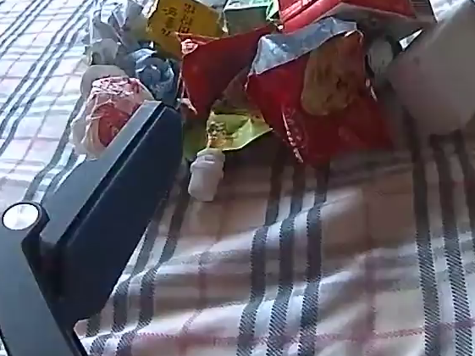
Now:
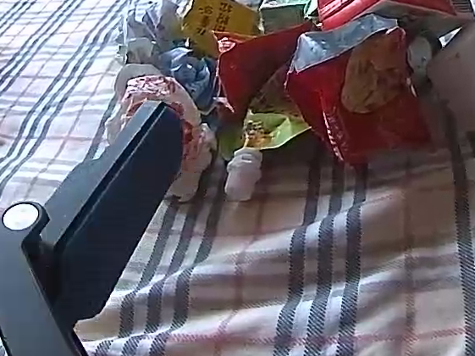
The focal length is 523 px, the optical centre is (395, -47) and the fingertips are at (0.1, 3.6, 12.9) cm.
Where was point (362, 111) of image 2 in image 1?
[322, 113]
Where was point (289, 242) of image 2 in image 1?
[251, 243]
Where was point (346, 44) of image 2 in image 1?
[306, 46]
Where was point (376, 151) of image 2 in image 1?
[336, 153]
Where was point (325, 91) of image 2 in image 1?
[285, 93]
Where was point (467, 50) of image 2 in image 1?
[427, 53]
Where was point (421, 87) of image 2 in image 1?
[381, 90]
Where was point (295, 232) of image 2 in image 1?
[256, 233]
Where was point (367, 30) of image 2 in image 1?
[326, 33]
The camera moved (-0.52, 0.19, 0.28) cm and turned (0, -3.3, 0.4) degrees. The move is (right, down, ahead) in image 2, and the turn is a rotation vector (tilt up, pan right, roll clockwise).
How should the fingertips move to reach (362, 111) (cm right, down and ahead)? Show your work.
Same point in image 1: (322, 113)
Lens distortion: small
With the camera's turn undone = (322, 113) rotated by (0, 3.3, -0.4) degrees = (354, 112)
Parallax in x = 354 - 362 = -8 px, too small to triangulate
Depth ≈ 24.9 cm
Right of the camera ≈ -1.6 cm
Down from the camera ≈ 7.7 cm
Offset = (right, down, depth) - fingertips = (-1.6, 7.7, 24.9) - (0.1, 3.6, 12.9) = (-1.7, 4.1, 12.0) cm
Between the fingers? no
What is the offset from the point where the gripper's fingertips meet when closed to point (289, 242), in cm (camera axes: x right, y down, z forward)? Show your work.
Same point in image 1: (251, 243)
Lens distortion: too large to triangulate
Depth ≈ 20.9 cm
Right of the camera ≈ -4.8 cm
Down from the camera ≈ 13.2 cm
Offset = (right, down, depth) - fingertips = (-4.8, 13.2, 20.9) - (0.1, 3.6, 12.9) = (-4.9, 9.6, 8.0) cm
Between the fingers? no
